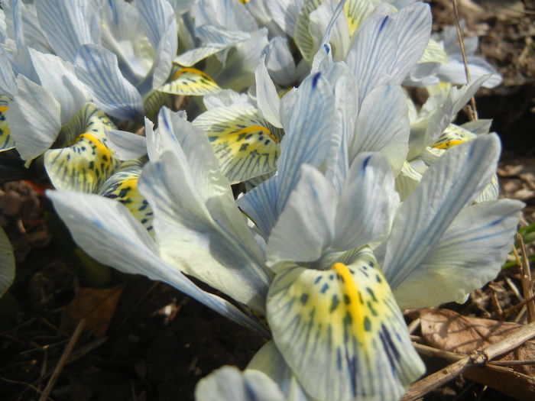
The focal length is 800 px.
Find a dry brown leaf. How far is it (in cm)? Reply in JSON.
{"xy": [93, 308], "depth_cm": 23.2}
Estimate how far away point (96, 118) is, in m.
0.204
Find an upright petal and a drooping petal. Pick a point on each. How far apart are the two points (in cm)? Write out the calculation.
Upright petal: pixel (438, 205), depth ≈ 14.9 cm
Drooping petal: pixel (129, 245), depth ≈ 14.3 cm
Offset in the image plane ≈ 5.7 cm
Depth offset = 14.9 − 14.3 = 0.6 cm
Total distance = √(offset in the image plane² + depth offset²) = √(5.7² + 0.6²) = 5.7 cm
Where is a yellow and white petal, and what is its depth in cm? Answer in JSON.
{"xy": [342, 332], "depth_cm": 14.2}
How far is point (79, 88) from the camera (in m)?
0.196
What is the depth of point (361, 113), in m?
0.165
